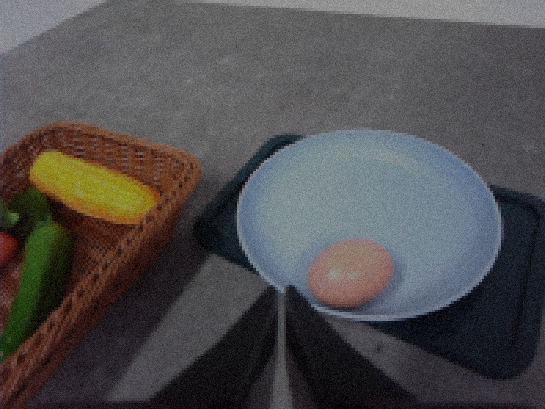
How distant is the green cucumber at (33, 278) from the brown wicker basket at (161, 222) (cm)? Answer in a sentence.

The brown wicker basket at (161, 222) and the green cucumber at (33, 278) are 9.7 cm apart.

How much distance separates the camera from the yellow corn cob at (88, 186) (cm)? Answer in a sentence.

The yellow corn cob at (88, 186) is at a depth of 32.1 cm.

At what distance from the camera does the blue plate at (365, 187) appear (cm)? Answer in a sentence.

The image puts the blue plate at (365, 187) at a depth of 34.3 cm.

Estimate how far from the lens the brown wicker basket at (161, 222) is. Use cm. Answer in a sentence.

From the look of it, the brown wicker basket at (161, 222) is 27.5 cm from the camera.

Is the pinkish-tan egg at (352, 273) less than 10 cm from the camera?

No

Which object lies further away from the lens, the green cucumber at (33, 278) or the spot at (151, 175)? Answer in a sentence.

Between the spot at (151, 175) and the green cucumber at (33, 278), the one that lies farther from the camera is the spot at (151, 175).

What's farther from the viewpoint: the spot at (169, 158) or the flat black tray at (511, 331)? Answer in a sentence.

Out of the spot at (169, 158) and the flat black tray at (511, 331), the one further from the camera is the spot at (169, 158).

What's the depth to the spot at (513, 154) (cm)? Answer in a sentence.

Along the camera's viewing axis, the spot at (513, 154) is 36.6 cm out.

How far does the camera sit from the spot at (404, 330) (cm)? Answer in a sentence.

The z-distance from the camera to the spot at (404, 330) is 25.4 cm.

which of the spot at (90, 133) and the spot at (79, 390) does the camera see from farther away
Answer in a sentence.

Measured from the camera, the farther of the spot at (90, 133) and the spot at (79, 390) is the spot at (90, 133).

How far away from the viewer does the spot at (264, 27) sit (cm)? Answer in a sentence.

The camera is separated from the spot at (264, 27) by 63.9 cm.

